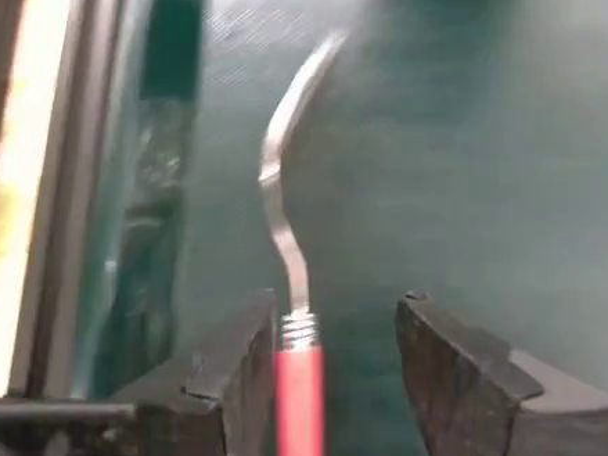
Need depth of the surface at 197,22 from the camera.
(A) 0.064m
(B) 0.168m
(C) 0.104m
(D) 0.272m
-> (B)
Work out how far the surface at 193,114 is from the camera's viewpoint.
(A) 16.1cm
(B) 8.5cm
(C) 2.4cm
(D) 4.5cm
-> (A)
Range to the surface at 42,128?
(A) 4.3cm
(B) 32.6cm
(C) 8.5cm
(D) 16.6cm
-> (D)
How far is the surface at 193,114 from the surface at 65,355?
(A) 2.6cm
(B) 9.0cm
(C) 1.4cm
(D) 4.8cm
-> (B)
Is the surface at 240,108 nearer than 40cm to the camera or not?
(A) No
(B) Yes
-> (B)
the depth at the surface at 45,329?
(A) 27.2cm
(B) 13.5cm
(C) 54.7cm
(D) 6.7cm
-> (B)
